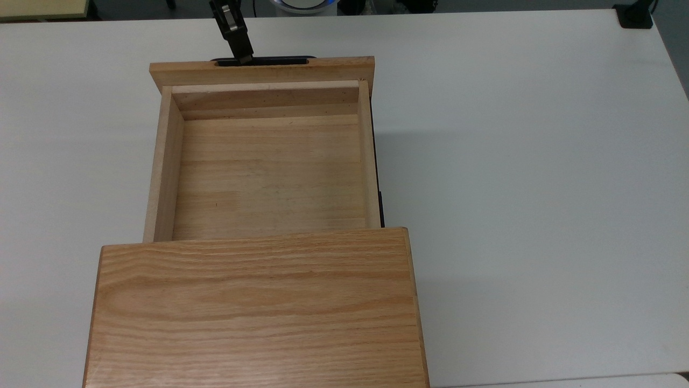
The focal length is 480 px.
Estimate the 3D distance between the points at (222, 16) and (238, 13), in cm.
3.3
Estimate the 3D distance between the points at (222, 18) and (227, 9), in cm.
1.2
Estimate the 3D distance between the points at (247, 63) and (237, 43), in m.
0.06
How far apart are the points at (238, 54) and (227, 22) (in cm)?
4.3
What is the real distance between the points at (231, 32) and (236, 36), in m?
0.01
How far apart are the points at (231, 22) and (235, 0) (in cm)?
6.2
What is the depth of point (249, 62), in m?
0.68
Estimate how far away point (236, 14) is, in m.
0.61
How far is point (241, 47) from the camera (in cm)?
65.2
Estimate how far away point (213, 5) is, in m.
0.65
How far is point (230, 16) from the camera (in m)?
0.61
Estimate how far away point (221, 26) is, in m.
0.64
